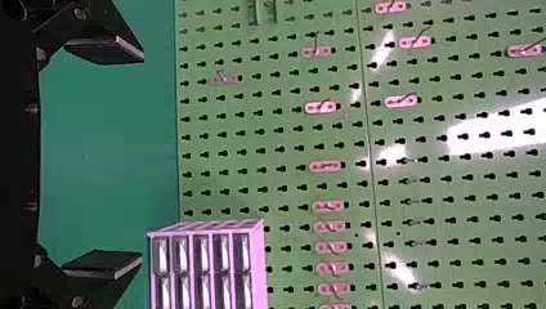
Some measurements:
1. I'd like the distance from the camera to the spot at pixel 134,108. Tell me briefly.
The spot at pixel 134,108 is at a depth of 0.564 m.
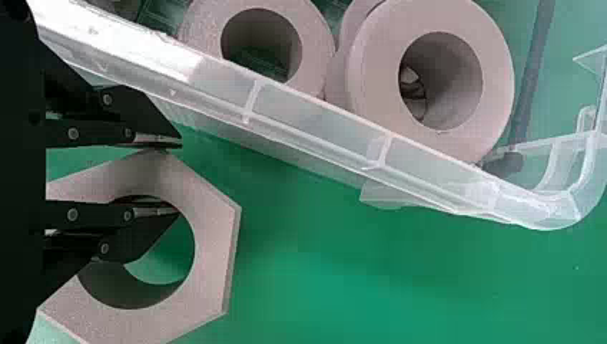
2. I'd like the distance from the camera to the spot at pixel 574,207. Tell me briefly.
The spot at pixel 574,207 is at a depth of 0.127 m.
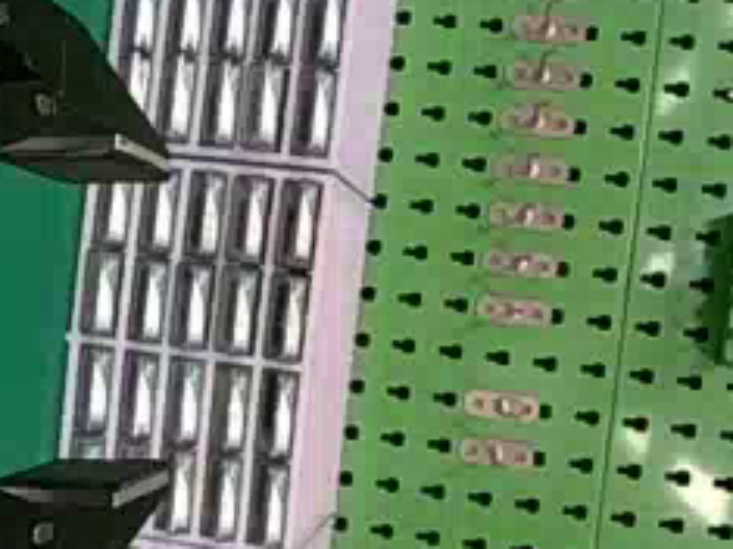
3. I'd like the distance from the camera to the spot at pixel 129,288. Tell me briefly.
The spot at pixel 129,288 is at a depth of 0.615 m.
